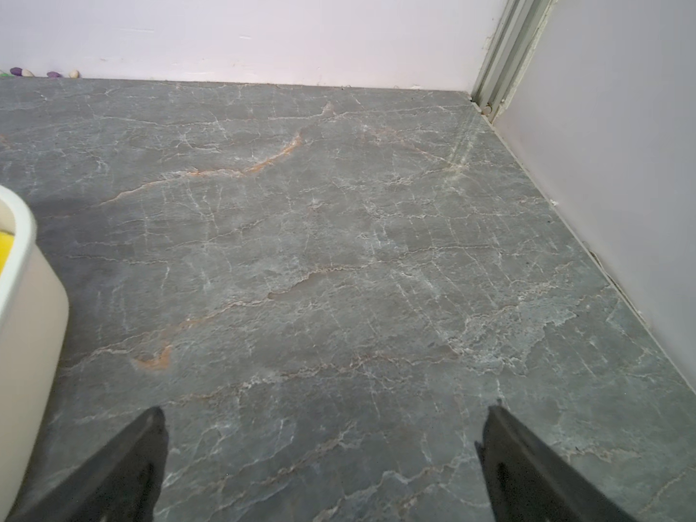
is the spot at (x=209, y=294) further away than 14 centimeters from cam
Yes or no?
yes
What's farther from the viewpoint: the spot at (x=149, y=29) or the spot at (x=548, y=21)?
the spot at (x=548, y=21)
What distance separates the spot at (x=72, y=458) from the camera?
14.0 centimeters
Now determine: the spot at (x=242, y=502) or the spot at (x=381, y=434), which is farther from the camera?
the spot at (x=381, y=434)
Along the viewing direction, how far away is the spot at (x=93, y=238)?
20.8 centimeters
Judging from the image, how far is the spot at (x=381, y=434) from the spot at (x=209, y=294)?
12.4 centimeters
